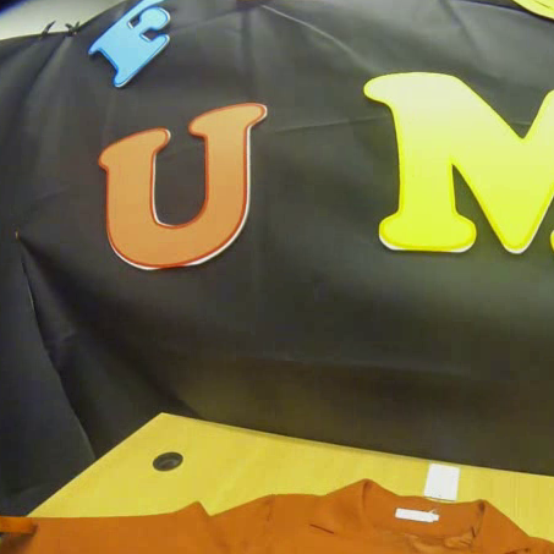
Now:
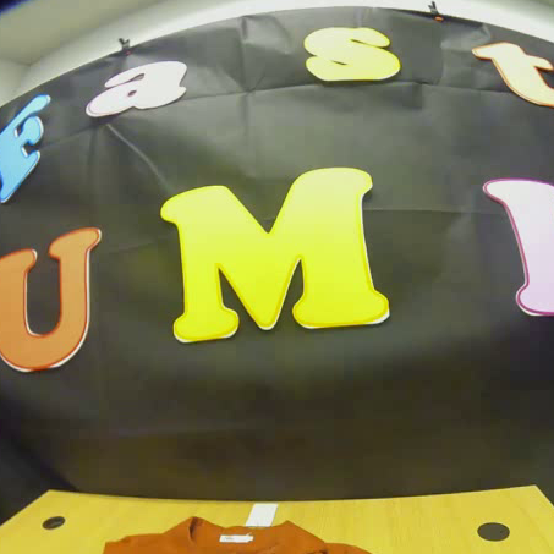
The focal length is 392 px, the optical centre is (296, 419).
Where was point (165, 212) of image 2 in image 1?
[370, 90]
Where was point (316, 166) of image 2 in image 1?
out of view
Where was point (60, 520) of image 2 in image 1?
[176, 458]
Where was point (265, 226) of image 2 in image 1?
[518, 130]
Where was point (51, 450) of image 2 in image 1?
[174, 368]
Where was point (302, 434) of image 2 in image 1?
[520, 394]
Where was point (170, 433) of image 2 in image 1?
[349, 366]
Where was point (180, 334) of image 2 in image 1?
[387, 238]
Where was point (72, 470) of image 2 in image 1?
[198, 393]
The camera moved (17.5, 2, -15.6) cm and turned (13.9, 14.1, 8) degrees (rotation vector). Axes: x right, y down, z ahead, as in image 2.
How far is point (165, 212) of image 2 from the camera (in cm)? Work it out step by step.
Match in image 1: (370, 90)
Lens distortion: too large to triangulate
Depth by eye ≈ 59.8 cm
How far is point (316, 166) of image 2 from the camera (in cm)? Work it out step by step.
Match in image 1: out of view, so can't triangulate
Depth by eye ≈ 55.8 cm
